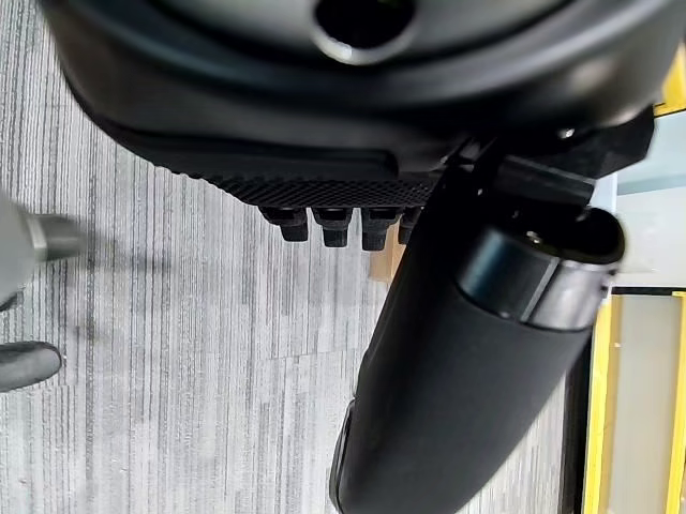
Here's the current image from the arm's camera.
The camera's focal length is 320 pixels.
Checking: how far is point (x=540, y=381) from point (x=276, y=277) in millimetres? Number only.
720
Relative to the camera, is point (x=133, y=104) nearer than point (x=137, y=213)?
Yes
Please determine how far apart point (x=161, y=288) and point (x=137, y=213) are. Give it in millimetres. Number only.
137
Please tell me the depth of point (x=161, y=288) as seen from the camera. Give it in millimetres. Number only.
595
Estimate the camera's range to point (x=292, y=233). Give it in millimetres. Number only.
147
